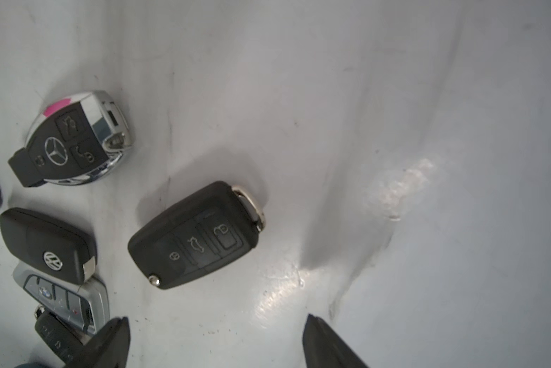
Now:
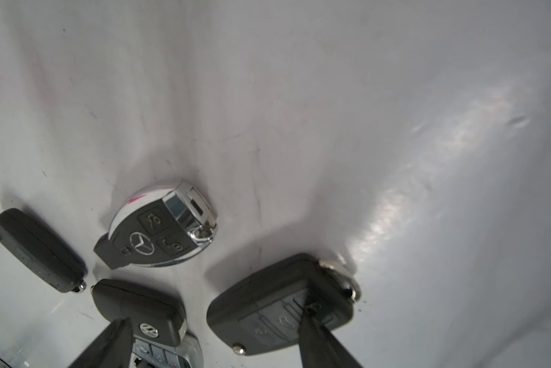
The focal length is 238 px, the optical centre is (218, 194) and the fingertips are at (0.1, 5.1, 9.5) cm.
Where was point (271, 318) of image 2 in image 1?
[184, 240]
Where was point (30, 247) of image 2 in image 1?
out of view
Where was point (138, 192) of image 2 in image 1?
[61, 98]
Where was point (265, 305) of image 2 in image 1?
[179, 224]
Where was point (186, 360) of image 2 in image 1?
[89, 305]
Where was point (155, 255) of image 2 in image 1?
[67, 166]
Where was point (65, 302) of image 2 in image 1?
out of view
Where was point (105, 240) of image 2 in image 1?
[21, 150]
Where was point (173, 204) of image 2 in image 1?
[90, 108]
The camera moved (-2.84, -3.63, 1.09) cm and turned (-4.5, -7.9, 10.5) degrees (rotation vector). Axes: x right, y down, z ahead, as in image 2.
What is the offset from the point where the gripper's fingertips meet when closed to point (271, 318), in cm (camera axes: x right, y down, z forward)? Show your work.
Match in image 1: (184, 240)
Lens distortion: small
Corrected for the turn = (184, 240) rotated by (4.5, 7.9, -10.5) degrees = (224, 223)
Disparity in y = 223 − 318 = -95 px
Pixels from centre = 223 − 194 = 29 px
Depth = (focal length × move down − pixels from centre × move ahead) ÷ disparity = (238 × (-3.63) − 29 × 1.09) ÷ (-95) = (-863.94 − 31.61) ÷ (-95) = -895.55 ÷ (-95) = 9.4 cm
Right of the camera ≈ 2.1 cm
Down from the camera ≈ 4.6 cm
From the fingertips = (right, down, depth) − fingertips = (2.1, 4.6, 9.4) − (0.1, 5.1, 9.5) = (2.0, -0.5, -0.1) cm
Would closing now pinch that exact spot? maybe
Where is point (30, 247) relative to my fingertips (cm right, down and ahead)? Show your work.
Match in image 1: out of view, so can't triangulate
Depth by eye ≈ 14.8 cm
Right of the camera ≈ -11.7 cm
Down from the camera ≈ 3.1 cm
From the fingertips = (right, down, depth) − fingertips = (-11.7, 3.1, 14.8) − (0.1, 5.1, 9.5) = (-11.8, -2.0, 5.3) cm
Would closing now pinch that exact spot? no
